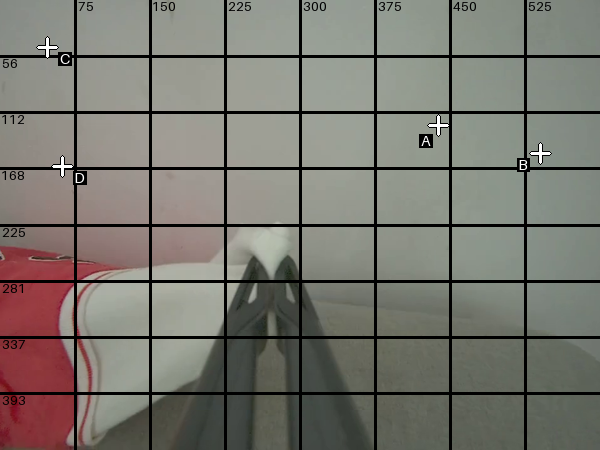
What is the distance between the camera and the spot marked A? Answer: Somewhere near 28.0 cm.
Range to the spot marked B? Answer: The camera is 28.6 cm from the spot marked B.
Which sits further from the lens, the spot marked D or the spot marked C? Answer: It would be the spot marked D.
